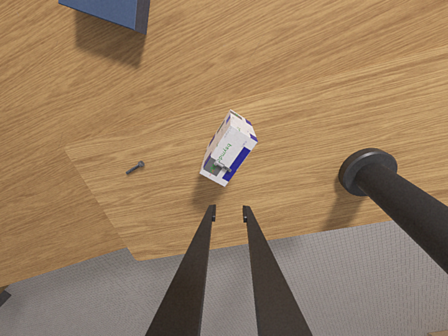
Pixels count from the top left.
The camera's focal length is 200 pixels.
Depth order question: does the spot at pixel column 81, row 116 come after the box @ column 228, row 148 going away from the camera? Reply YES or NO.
YES
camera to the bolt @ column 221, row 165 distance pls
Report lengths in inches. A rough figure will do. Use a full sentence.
From the viewpoint of this photo, the bolt @ column 221, row 165 is 10 in away.
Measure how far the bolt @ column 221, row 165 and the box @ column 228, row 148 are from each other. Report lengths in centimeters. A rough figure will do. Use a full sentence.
The direct distance between the bolt @ column 221, row 165 and the box @ column 228, row 148 works out to 2 cm.
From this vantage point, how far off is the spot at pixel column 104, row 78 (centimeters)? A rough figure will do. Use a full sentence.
Along the camera's viewing axis, the spot at pixel column 104, row 78 is 31 cm out.
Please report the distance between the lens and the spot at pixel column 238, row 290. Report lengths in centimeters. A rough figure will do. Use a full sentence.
Relative to the camera, the spot at pixel column 238, row 290 sits at a depth of 151 cm.
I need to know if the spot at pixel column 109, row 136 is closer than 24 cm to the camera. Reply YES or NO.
NO
